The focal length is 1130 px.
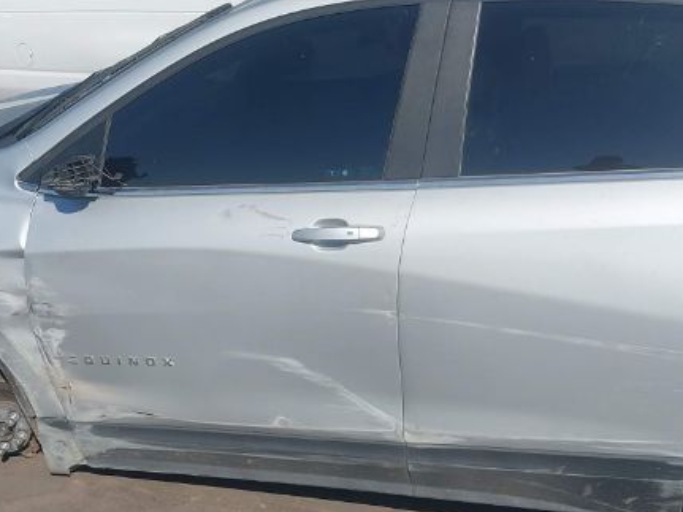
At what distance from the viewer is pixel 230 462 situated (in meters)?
3.59

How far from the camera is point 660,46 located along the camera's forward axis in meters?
3.22

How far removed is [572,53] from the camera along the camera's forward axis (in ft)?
10.7

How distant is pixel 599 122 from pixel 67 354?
180 cm

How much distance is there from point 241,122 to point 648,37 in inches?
48.3

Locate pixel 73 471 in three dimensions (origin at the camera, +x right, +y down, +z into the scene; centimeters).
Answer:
(-98, 79, 413)

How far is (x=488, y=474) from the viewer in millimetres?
3378

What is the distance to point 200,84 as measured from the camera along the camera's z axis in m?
3.50

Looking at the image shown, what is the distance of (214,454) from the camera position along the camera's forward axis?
3590mm

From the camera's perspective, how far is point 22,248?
11.6ft

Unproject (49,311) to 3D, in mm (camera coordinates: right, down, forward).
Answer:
(-923, 176, 3564)

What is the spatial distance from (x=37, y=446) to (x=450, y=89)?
84.0 inches

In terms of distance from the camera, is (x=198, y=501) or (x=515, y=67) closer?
(x=515, y=67)

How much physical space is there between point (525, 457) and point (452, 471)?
0.74ft

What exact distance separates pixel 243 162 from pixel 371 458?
99 cm

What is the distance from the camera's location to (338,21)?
345 centimetres

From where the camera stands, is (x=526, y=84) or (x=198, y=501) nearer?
(x=526, y=84)

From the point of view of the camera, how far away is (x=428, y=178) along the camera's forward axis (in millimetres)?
3252

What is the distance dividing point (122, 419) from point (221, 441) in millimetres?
346

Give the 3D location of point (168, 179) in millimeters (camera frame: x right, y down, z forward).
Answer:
(-532, -234, 3471)
